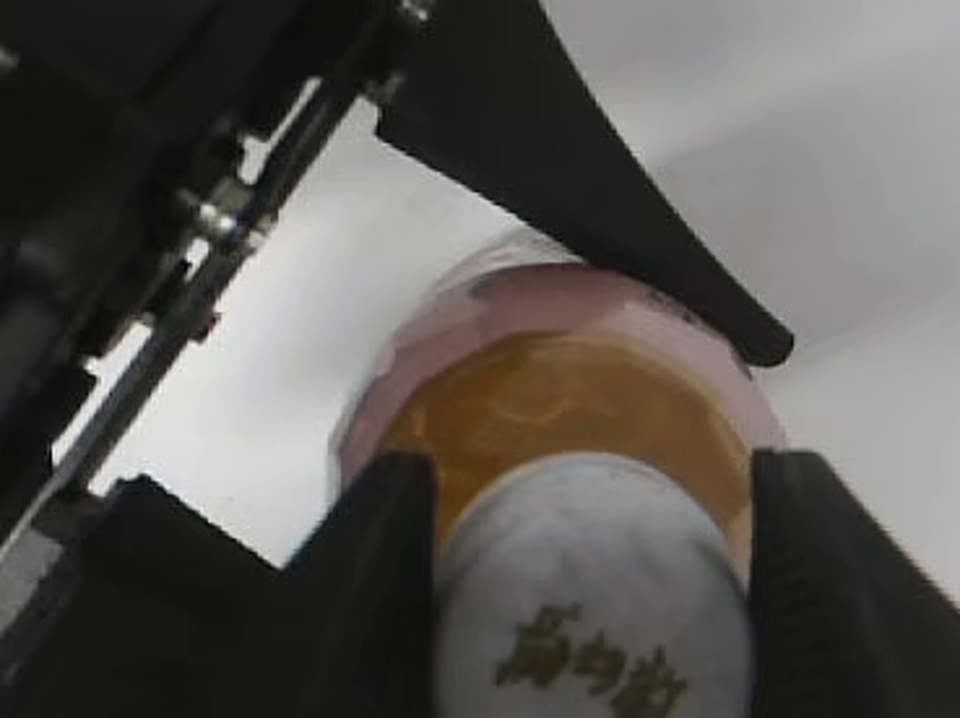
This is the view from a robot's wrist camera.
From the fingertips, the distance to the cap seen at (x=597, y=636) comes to 1.3 cm.
